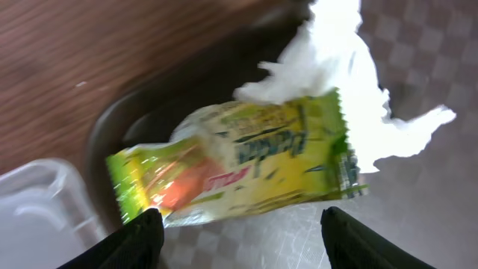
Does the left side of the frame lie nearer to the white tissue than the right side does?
no
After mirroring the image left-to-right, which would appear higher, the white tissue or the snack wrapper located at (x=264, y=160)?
the white tissue
